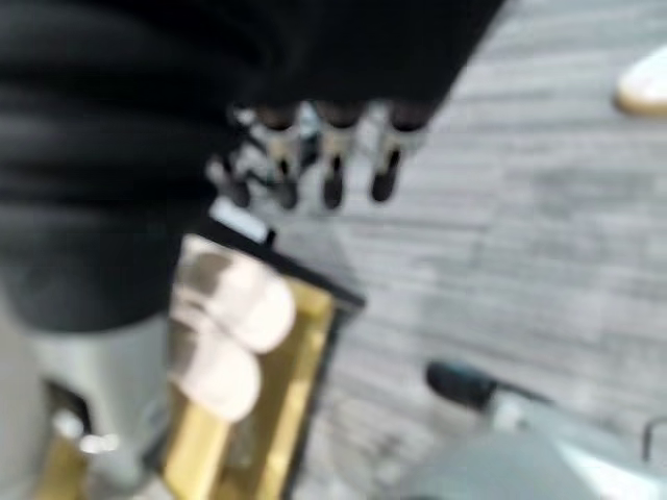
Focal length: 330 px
(1) Please report the distance between the lens and pixel (460, 176).
Solution: 666 millimetres
(2) Which is the closer of the two, pixel (298, 340) or pixel (142, 456)?
Solution: pixel (142, 456)
(3) Based on this photo, what's the distance between pixel (142, 456) and pixel (298, 340)?
Solution: 484 millimetres
(4) Pixel (440, 132) or pixel (229, 148): which one is farther away from the camera?
Solution: pixel (440, 132)
(5) Distance of pixel (472, 382) from camera < 1000 millimetres? True or false?
Solution: true
(6) So how far away from us is pixel (550, 433) in this picture?
Solution: 242 millimetres
